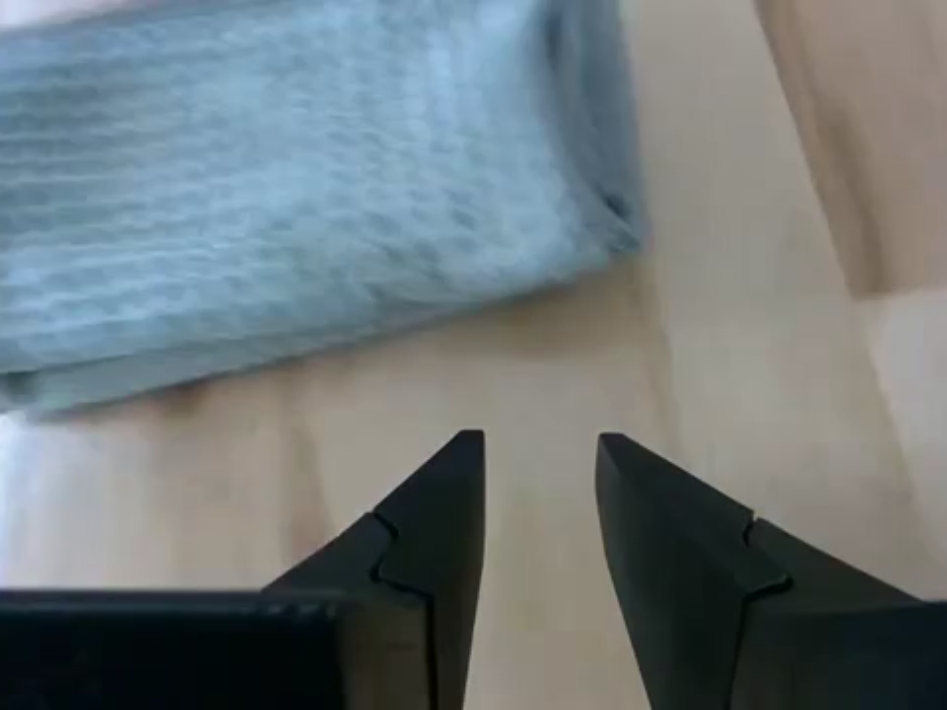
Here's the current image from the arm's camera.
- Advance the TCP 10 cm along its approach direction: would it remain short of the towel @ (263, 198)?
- no
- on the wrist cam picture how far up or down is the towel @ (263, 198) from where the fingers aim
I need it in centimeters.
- Looks like 4.1 cm up.
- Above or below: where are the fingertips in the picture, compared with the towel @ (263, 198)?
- In the picture, the fingertips are below the towel @ (263, 198).
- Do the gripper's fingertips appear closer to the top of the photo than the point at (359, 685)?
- Yes.
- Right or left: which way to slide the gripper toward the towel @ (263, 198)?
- I'd say left.
